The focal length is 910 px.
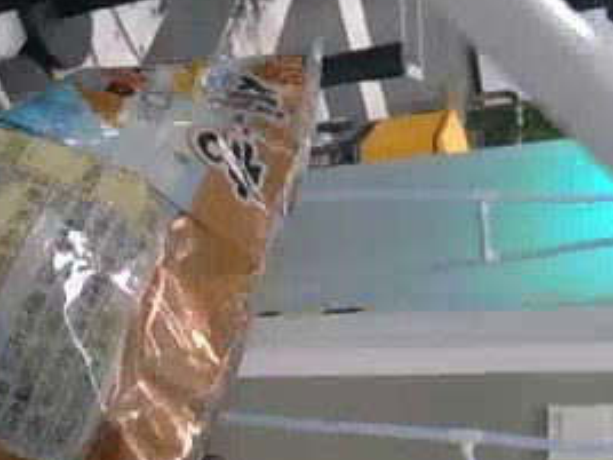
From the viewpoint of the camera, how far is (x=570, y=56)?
21.1 centimetres

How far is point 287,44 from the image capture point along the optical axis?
4.562 m

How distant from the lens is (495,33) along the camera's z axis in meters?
0.210

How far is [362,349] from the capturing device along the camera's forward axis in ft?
0.956

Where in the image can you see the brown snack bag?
[76, 300]
